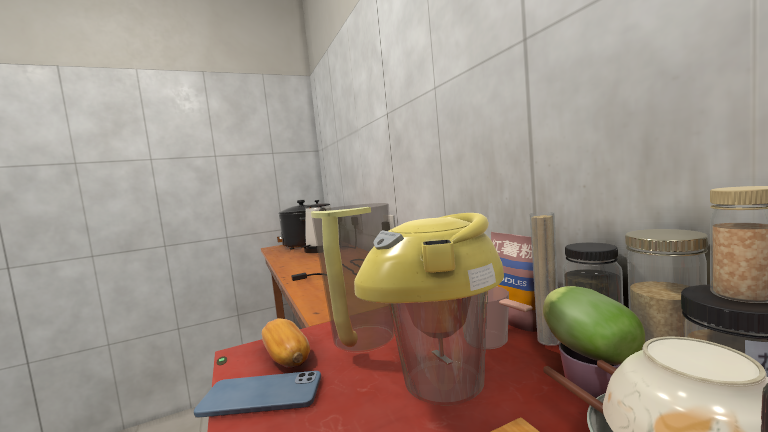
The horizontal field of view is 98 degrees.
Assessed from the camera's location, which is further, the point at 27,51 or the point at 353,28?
the point at 27,51

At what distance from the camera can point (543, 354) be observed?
1.727ft

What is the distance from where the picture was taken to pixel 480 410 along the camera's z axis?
415mm

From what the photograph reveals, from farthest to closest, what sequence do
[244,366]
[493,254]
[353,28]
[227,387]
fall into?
[353,28], [244,366], [227,387], [493,254]

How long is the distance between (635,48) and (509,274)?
39.2cm

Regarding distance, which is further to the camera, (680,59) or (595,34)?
(595,34)

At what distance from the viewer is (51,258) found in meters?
1.580

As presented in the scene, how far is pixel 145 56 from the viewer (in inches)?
66.80

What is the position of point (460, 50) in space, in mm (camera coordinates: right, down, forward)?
(178, -385, 788)

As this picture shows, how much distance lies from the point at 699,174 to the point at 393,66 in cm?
87.2

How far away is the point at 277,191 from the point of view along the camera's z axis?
198.6 cm

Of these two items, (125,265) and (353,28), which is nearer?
(353,28)

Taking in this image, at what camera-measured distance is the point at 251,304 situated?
6.413ft

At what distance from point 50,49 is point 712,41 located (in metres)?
2.299

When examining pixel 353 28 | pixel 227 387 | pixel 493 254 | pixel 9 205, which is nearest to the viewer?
pixel 493 254

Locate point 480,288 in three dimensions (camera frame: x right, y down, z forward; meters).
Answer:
(0.110, 0.083, 0.387)

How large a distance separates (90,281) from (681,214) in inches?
86.61

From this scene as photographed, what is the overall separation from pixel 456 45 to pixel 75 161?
1.822 m

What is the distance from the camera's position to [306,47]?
2.021m

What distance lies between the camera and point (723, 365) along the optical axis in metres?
0.260

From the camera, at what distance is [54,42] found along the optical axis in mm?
1553

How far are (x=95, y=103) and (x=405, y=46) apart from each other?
157.2cm

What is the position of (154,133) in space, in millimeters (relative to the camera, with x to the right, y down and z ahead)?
(-1169, -420, 1724)
